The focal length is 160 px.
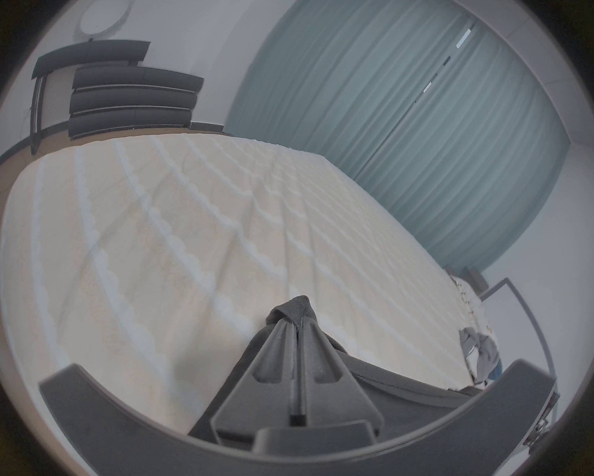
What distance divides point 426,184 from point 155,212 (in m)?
1.607

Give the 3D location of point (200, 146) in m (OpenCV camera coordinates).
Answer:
(-0.226, -0.214, 0.309)

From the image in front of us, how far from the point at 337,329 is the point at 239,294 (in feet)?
0.428

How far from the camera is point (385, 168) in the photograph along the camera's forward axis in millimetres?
1175

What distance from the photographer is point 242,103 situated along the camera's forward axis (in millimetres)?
1542

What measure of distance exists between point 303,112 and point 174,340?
1770 millimetres

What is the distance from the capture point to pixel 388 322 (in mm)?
245

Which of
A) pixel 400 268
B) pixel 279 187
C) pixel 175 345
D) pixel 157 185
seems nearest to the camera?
pixel 175 345

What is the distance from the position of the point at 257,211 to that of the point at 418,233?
153.9 centimetres

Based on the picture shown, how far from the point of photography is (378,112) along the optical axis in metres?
1.009

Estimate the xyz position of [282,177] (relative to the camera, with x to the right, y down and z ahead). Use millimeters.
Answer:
(-39, -167, 420)

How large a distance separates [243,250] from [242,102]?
7.333 feet

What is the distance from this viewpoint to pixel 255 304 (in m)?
0.156

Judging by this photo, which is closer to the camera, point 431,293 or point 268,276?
point 268,276

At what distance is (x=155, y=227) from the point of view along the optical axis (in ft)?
0.479

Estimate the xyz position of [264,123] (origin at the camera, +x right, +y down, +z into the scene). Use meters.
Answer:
(-0.357, -1.284, 1.548)

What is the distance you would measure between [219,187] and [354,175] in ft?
4.370

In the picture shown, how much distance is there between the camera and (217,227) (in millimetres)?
196

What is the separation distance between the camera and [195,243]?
0.165 m

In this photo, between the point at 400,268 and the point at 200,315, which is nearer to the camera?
the point at 200,315

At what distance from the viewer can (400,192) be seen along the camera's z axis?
1195mm

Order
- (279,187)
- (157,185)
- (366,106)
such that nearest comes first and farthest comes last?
(157,185), (279,187), (366,106)

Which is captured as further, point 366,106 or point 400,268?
point 366,106
